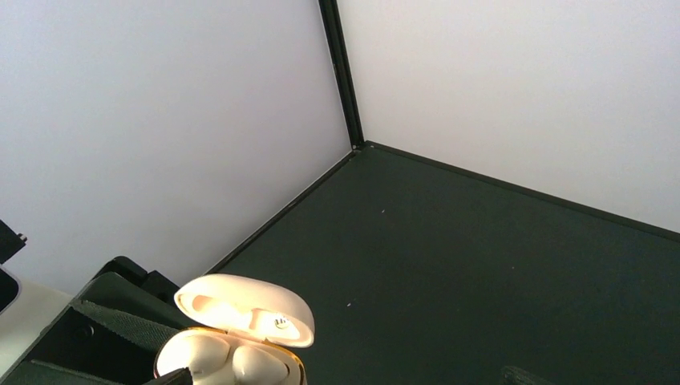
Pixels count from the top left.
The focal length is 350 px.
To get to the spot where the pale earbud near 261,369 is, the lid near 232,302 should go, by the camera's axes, 0.012 m to the right, 0.019 m down and 0.009 m back.
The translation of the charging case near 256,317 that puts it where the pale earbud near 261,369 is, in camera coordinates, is 0.004 m to the right, 0.014 m down and 0.010 m back.
